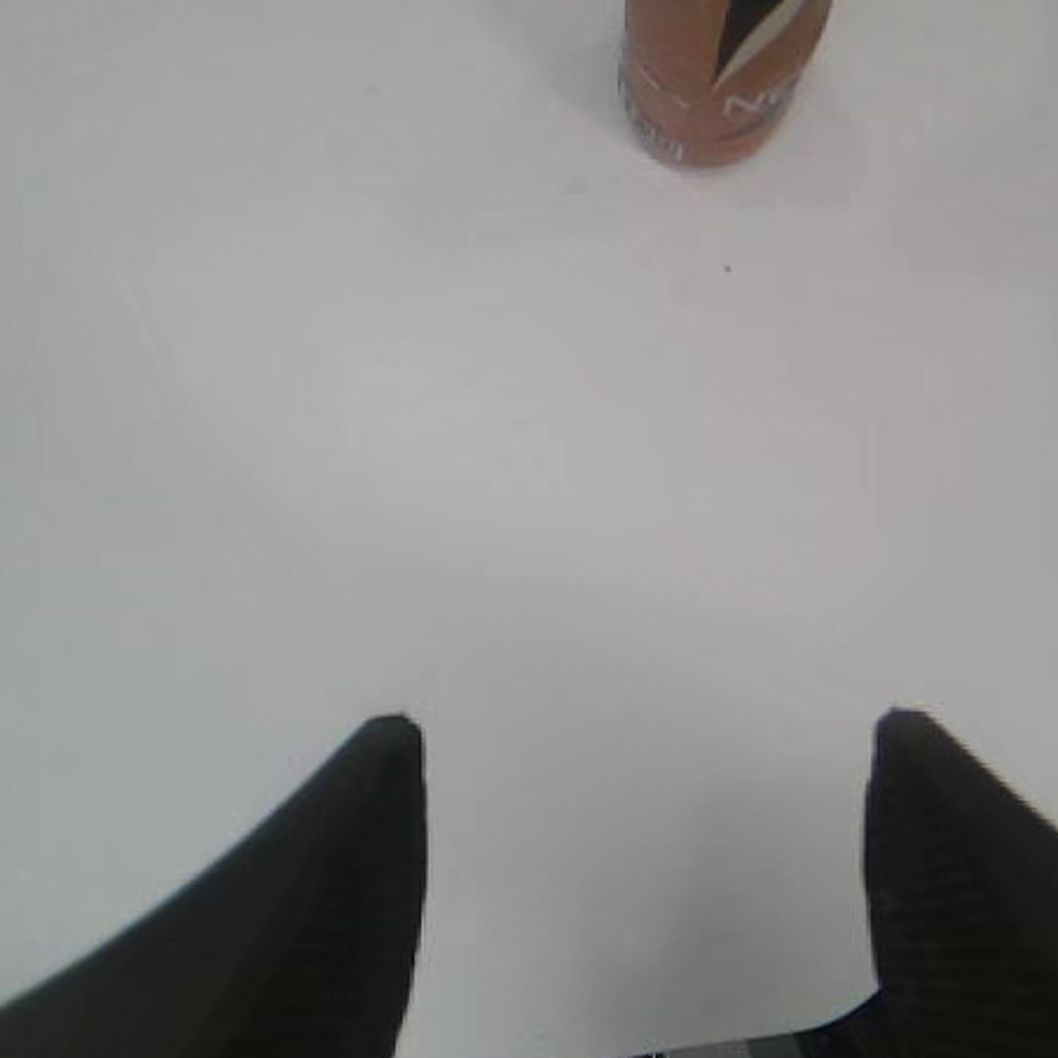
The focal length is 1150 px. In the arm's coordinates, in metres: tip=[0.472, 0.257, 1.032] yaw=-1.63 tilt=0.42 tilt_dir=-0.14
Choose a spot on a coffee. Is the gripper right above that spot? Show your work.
Coffee: at (726, 64)
Where the gripper would land: (606, 628)
Error right in the picture ≈ 0.029 m
Error up in the picture ≈ 0.155 m
Picture right, in the arm's axes = (cos(yaw), sin(yaw)) = (cos(-1.63), sin(-1.63)) = (-0.059, -0.998)
Picture up, in the arm's axes = (-sin(yaw), cos(yaw)) = (0.998, -0.059)
Move = error right · picture right + error up · picture up = 0.029 · (-0.059, -0.998) + 0.155 · (0.998, -0.059) = (0.153, -0.038) m
Goal = tip + move = (0.472, 0.257) + (0.153, -0.038) = (0.625, 0.219) m
Distance to move = √(0.153² + (-0.038)²) = 0.158 m
Lined up (within 0.02 m)? 0.158 ≥ 0.02, so no
